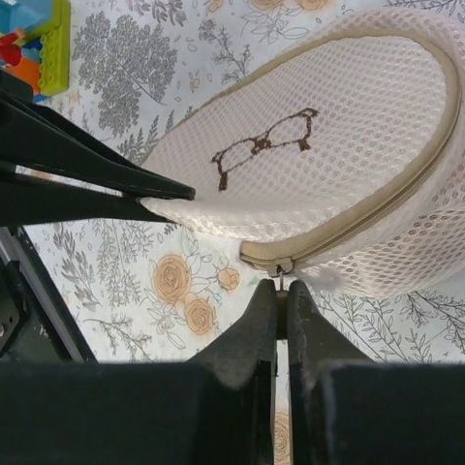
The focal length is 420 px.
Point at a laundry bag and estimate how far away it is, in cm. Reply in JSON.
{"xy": [355, 159], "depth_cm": 15.5}
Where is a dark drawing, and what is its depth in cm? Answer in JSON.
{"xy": [232, 157], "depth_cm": 19.2}
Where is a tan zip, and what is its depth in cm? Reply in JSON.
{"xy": [280, 256], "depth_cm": 14.6}
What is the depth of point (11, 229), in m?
0.458
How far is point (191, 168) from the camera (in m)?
0.203
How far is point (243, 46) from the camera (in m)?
0.318
